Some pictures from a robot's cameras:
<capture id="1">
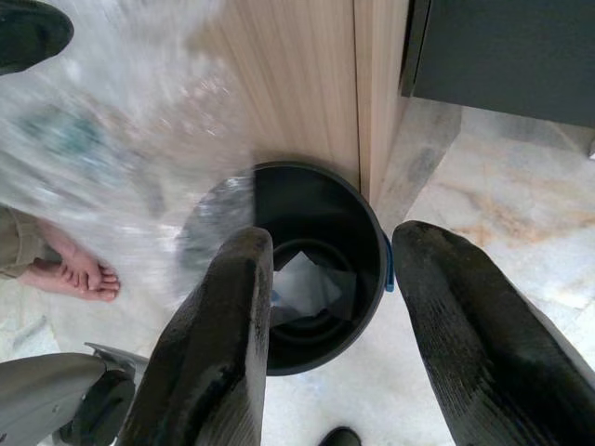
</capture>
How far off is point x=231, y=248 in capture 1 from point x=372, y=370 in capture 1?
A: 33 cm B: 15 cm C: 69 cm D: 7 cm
C
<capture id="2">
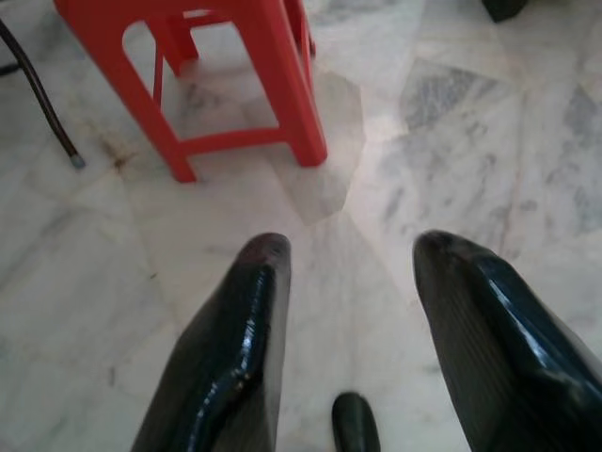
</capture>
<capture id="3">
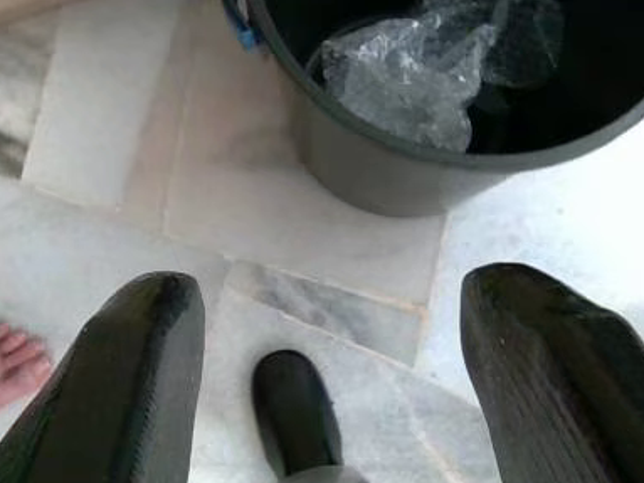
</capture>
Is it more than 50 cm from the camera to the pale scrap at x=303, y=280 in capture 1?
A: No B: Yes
B
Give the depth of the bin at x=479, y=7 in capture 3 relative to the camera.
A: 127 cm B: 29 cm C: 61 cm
C
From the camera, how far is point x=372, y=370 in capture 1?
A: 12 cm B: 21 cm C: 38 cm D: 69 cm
D
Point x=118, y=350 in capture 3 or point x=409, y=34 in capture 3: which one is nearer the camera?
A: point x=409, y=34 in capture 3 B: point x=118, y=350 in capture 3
B
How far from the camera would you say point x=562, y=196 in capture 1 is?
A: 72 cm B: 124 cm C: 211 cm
A
